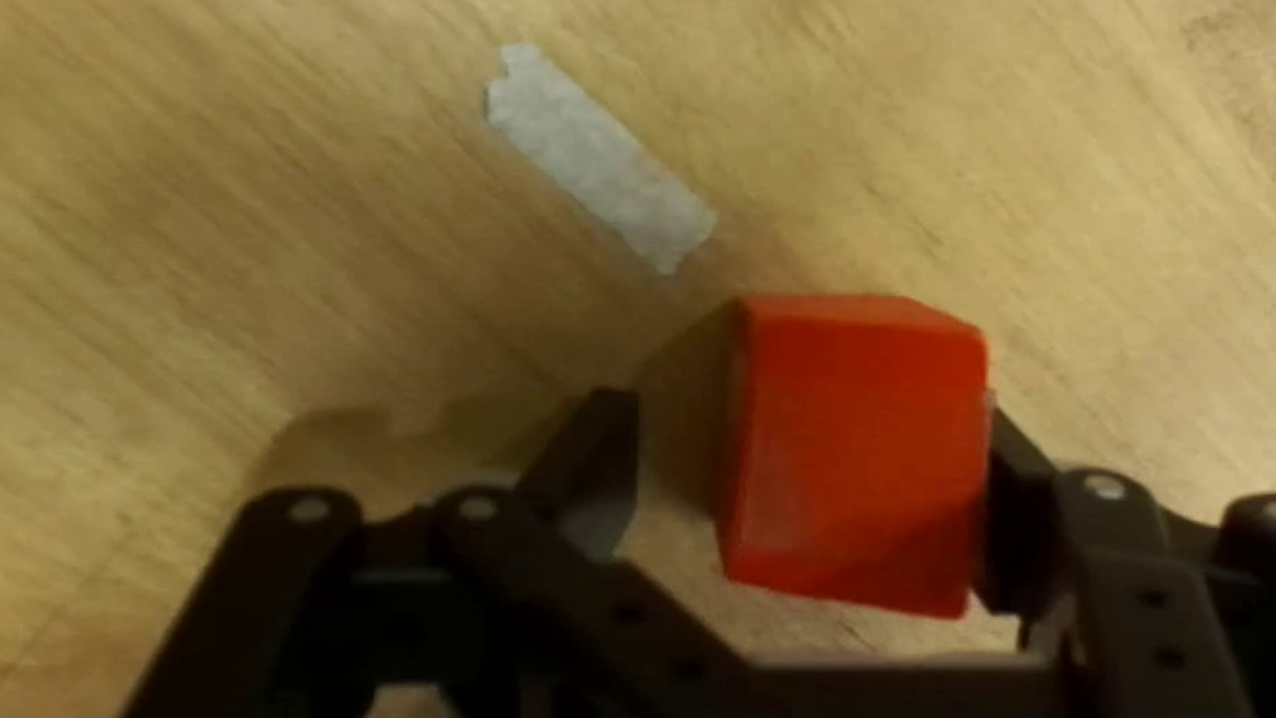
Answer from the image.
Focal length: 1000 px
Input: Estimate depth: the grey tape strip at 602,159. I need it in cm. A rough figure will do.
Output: 15 cm
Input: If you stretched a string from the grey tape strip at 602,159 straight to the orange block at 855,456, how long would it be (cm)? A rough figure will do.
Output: 6 cm
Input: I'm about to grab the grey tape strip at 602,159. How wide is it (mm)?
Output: 14 mm
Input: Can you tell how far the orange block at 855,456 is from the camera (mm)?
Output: 140 mm
